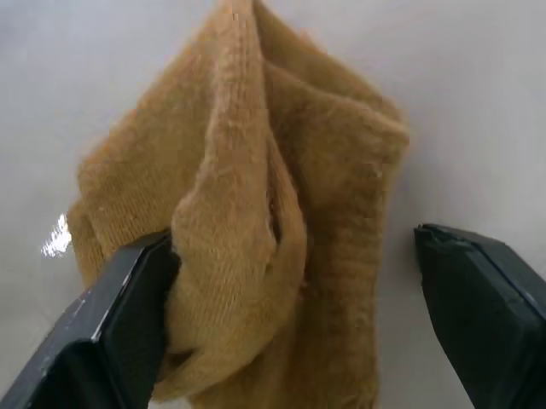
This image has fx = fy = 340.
How far is the spot at (479, 297) from where the picture was taken (cm)? -> 6.7 cm
Give the pixel coordinates of the sock. (Use "not visible" if it's out of view.) -> (255, 213)
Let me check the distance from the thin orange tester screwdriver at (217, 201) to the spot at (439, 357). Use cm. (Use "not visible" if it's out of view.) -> not visible
Please tell me the depth of the spot at (200, 296) as seen from the camera. Use cm. -> 7.0 cm
